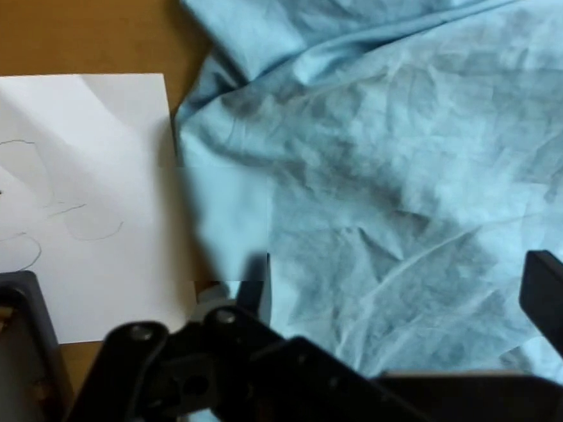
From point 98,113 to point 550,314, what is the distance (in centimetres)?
27.8

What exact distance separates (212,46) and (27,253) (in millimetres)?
203

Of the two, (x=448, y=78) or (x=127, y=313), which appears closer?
(x=448, y=78)

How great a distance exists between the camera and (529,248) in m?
0.38

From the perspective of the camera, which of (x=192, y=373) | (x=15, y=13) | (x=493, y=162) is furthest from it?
(x=493, y=162)

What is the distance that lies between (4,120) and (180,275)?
0.514ft

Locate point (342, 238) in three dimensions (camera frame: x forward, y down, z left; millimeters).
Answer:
(362, 21, -48)

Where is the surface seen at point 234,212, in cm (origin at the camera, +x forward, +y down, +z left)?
(33.3, 0.1, 3.3)

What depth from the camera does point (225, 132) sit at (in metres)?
0.31

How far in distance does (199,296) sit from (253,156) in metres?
0.13

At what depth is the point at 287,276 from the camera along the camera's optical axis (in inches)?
14.66

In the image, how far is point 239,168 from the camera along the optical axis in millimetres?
325

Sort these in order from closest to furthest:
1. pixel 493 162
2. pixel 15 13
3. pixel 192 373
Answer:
pixel 192 373, pixel 15 13, pixel 493 162

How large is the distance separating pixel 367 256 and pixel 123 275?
189mm

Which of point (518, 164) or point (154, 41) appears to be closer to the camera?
point (154, 41)

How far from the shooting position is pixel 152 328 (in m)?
0.11

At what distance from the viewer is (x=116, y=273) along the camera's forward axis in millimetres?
366

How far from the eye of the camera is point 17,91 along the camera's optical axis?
11.79 inches

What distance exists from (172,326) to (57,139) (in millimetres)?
170

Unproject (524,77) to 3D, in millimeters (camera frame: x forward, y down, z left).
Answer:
(310, -91, -165)

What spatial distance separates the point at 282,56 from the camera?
0.29m

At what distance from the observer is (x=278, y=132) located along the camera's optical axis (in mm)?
316

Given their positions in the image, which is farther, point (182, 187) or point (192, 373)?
point (182, 187)
